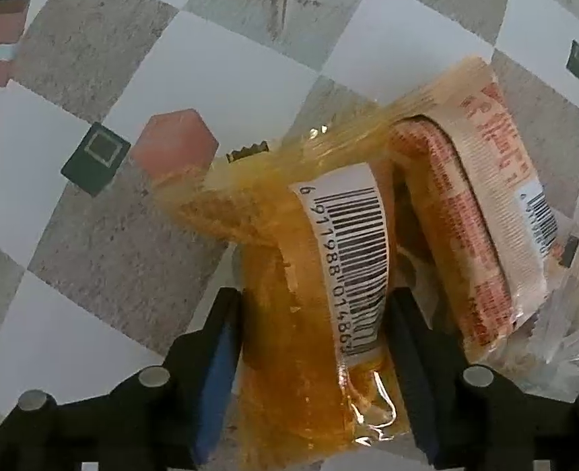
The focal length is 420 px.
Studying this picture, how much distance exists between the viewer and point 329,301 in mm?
98

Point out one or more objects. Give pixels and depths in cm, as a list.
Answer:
- checked tablecloth (97, 34): 14.7 cm
- orange packet (474, 216): 12.1 cm
- yellow packet (306, 270): 9.7 cm

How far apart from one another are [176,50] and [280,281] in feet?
0.35

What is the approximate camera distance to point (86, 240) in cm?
14.0

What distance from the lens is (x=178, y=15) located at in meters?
0.15

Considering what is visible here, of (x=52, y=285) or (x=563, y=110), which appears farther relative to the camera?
(x=563, y=110)

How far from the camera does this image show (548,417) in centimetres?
6.6

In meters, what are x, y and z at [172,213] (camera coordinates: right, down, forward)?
(-0.041, -0.007, 0.141)

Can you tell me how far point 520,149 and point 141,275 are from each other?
13.9cm

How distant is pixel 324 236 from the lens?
0.320 ft

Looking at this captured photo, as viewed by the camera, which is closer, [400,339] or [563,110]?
[400,339]

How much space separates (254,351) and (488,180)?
0.09 meters

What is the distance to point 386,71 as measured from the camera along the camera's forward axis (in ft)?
0.52

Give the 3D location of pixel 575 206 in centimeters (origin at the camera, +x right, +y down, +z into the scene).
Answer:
(13.4, -1.0, 16.1)

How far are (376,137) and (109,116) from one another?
0.10m

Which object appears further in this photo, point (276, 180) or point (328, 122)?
point (328, 122)

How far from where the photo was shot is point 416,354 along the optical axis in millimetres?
86

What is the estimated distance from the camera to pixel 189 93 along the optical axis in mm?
149
